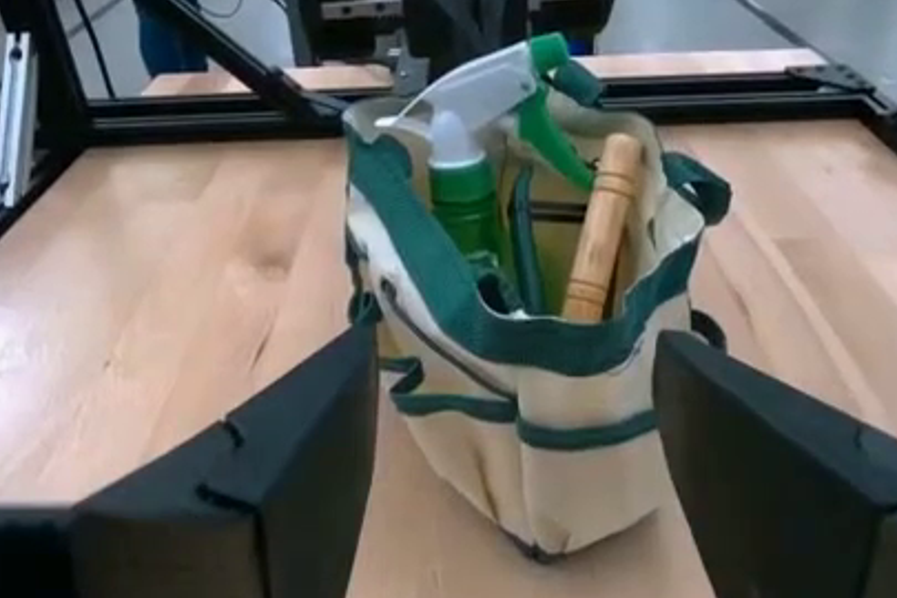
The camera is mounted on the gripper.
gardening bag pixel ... <517, 426>
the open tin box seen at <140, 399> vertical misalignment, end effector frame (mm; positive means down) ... No open tin box in this image
